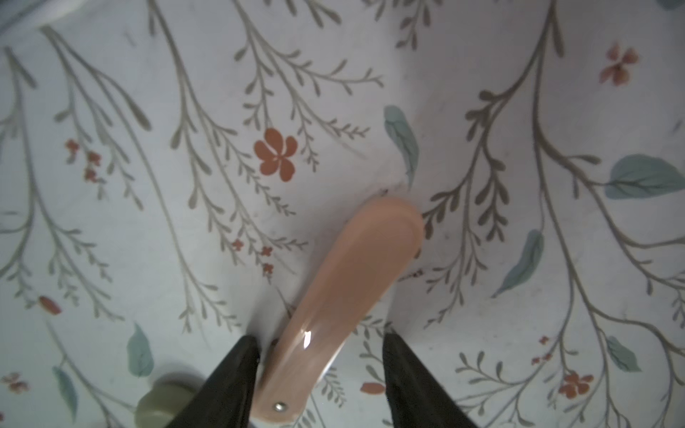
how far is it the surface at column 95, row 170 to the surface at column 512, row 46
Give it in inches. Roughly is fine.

5

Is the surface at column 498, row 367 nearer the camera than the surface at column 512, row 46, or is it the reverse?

surface at column 512, row 46

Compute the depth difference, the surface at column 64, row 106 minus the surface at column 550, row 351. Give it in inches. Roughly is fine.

-1

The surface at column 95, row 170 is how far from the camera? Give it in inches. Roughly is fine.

3

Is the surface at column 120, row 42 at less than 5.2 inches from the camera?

Yes.

